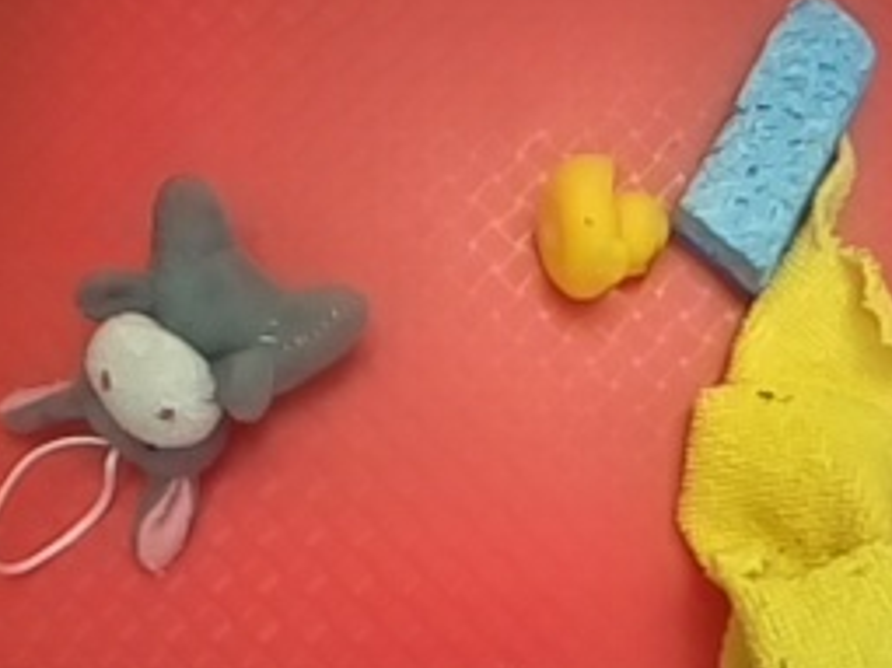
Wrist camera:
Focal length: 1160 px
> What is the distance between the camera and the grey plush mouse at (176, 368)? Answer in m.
0.249 m
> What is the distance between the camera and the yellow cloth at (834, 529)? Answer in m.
0.255 m
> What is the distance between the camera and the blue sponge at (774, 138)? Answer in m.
0.272 m
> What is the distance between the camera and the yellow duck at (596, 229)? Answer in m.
0.263 m
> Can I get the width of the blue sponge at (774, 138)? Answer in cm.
2.6 cm
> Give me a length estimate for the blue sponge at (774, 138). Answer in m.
0.069 m
